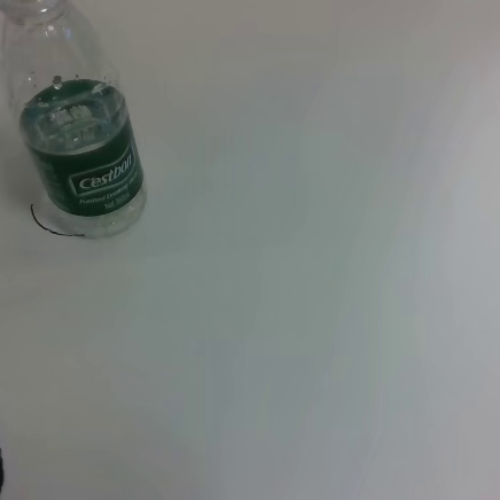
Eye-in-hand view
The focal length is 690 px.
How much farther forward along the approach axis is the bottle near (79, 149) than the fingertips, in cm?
about 27.2 cm

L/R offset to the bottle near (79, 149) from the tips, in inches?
left by 3.9 in

